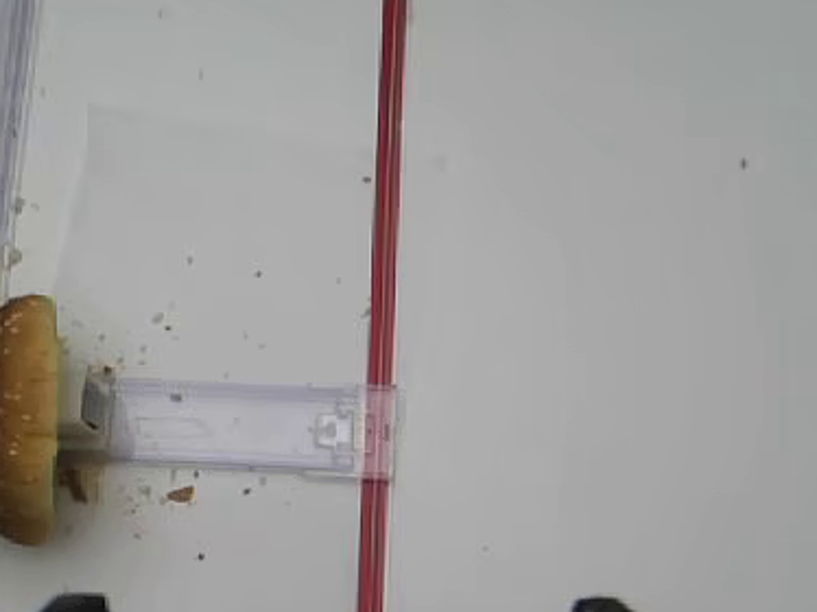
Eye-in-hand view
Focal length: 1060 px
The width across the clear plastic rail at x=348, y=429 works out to 0.03 meters.
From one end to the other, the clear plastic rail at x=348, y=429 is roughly 0.12 meters.
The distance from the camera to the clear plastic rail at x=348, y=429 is 0.43 meters.
